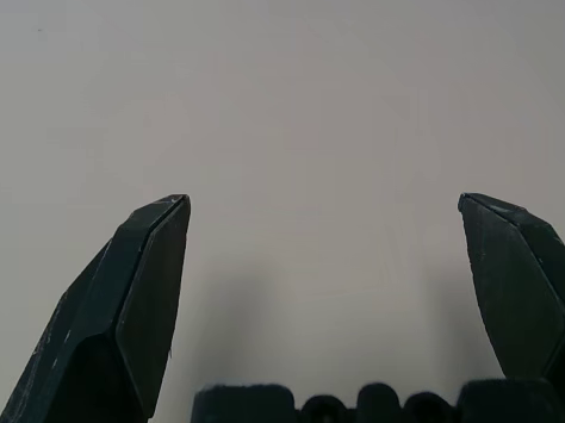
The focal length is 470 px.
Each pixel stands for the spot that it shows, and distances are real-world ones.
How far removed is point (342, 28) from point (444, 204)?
155mm

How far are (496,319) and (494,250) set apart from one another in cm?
1.5

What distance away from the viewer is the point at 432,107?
0.231 meters

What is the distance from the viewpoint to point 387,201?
186 millimetres

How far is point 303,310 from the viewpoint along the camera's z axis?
153 millimetres

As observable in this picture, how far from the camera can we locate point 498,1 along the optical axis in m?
0.326

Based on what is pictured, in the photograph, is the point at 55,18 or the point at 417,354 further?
the point at 55,18

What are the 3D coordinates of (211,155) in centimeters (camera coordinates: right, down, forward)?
(-3.1, -2.4, 20.2)

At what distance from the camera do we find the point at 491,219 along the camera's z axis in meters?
0.107

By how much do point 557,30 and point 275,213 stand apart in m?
0.246

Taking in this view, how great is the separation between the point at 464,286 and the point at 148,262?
0.114m

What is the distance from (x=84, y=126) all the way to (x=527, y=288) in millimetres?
192

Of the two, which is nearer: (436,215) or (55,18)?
(436,215)

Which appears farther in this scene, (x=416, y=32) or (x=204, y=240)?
(x=416, y=32)

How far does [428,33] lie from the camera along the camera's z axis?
28.7cm

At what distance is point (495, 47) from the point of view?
10.92 inches

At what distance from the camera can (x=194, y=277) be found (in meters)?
0.161

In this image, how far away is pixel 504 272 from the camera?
0.327 ft

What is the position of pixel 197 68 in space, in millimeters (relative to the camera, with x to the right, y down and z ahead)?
(-46, -77, 250)

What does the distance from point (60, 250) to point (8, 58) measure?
14.9 centimetres

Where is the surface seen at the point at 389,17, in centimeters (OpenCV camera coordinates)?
(7.1, -12.9, 30.2)

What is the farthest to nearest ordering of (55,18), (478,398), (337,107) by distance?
1. (55,18)
2. (337,107)
3. (478,398)

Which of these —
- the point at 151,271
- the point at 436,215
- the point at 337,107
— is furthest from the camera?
the point at 337,107
